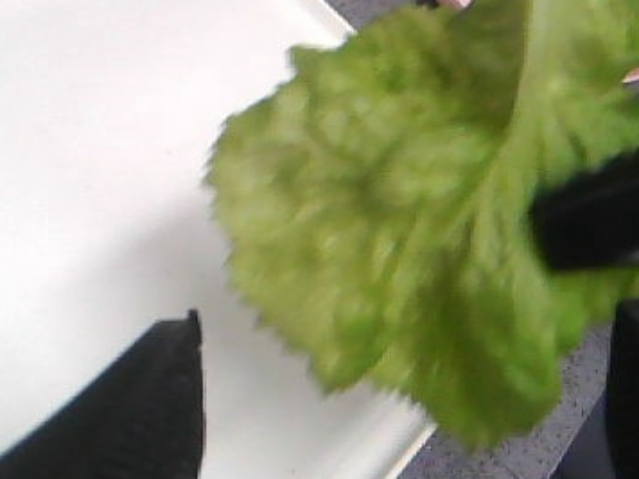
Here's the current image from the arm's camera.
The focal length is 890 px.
the tray lateral displacement	Left: 144 millimeters
